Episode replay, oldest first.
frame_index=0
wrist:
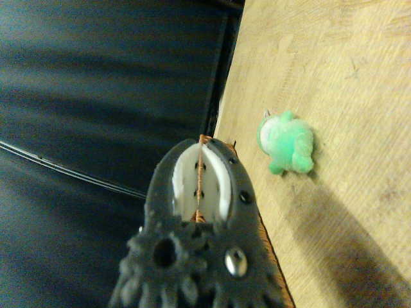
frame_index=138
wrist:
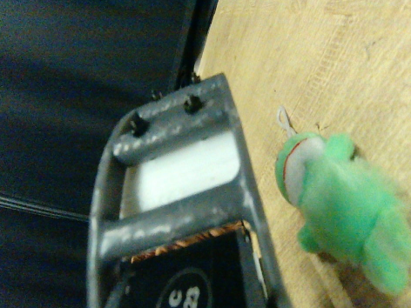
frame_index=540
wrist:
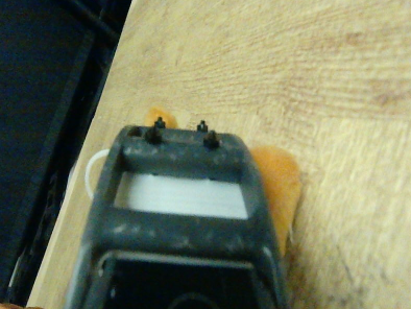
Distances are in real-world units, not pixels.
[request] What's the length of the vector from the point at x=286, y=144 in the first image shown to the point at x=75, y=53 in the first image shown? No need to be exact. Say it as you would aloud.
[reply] Eighty-three centimetres.
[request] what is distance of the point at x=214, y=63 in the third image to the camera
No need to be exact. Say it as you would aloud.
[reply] Nineteen centimetres.
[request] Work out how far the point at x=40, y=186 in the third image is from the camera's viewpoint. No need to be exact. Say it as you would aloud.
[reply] Sixty-four centimetres.
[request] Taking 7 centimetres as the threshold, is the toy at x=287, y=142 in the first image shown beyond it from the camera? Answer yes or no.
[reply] Yes.
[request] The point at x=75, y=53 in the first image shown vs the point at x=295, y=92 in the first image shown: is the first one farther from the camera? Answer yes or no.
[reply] Yes.
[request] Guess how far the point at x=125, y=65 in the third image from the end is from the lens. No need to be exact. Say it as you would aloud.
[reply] Seventy-three centimetres.
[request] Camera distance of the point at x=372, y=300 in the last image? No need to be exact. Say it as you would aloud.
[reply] Seven centimetres.
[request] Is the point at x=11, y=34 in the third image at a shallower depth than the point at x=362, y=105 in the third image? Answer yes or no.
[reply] No.
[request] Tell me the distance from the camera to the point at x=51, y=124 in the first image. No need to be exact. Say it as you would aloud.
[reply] Seventy-three centimetres.
